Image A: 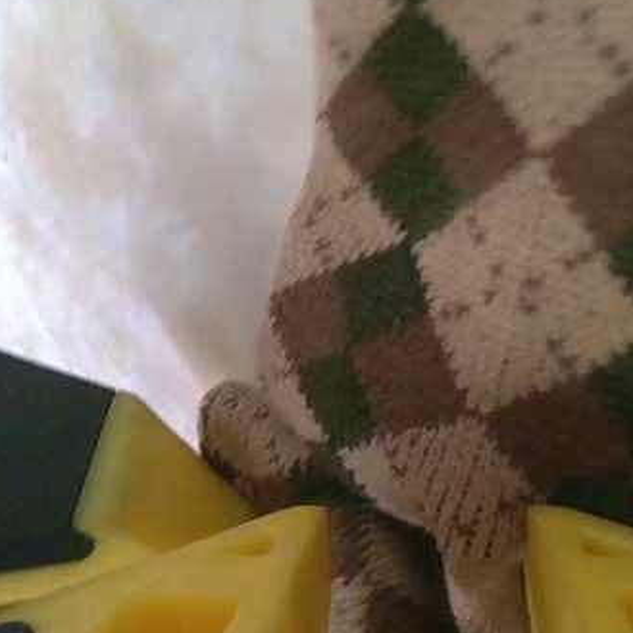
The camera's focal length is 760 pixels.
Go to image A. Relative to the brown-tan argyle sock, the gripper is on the left.
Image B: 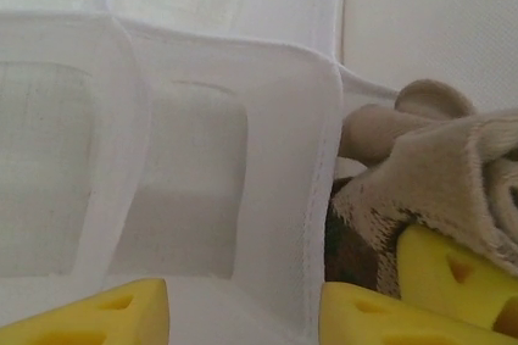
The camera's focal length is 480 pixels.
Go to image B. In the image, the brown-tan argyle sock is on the right.
